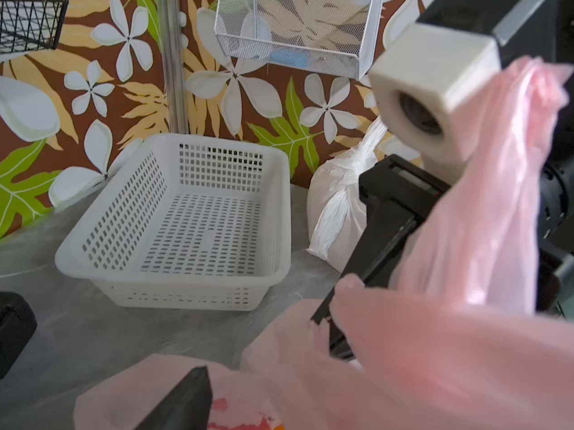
closer one? the point at (293, 168) / the point at (89, 359)
Use a full sentence. Between the point at (293, 168) and the point at (89, 359), the one that comes first in depth is the point at (89, 359).
From this vantage point, how far off is the point at (95, 262)? (in m) Use a full sentence. From the lens, the point at (95, 262) is about 0.422 metres away.
Quick sanity check: the point at (19, 384) more than 0.19 metres out from the camera? (yes/no) yes
